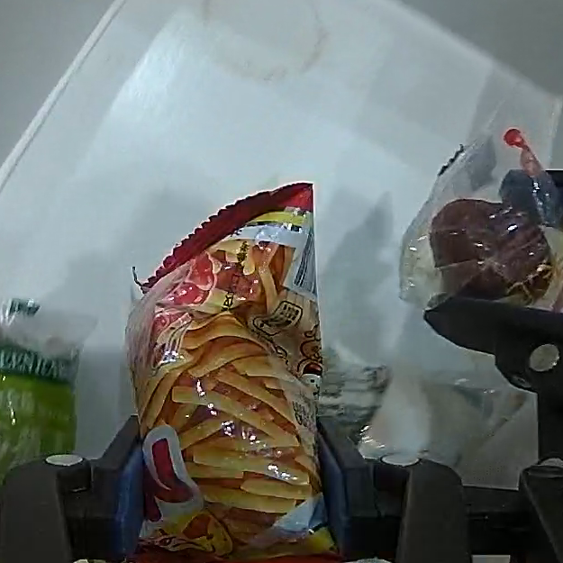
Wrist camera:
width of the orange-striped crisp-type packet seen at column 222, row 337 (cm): 4
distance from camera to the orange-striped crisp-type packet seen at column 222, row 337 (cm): 13
